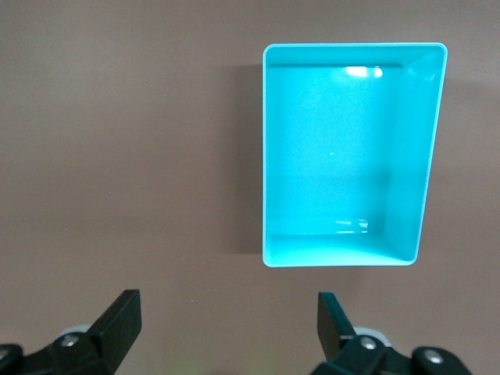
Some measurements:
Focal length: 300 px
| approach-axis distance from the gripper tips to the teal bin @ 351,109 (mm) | 365 |
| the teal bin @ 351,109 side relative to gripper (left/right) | right |
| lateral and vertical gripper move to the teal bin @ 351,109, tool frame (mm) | right by 184 / up by 152 |
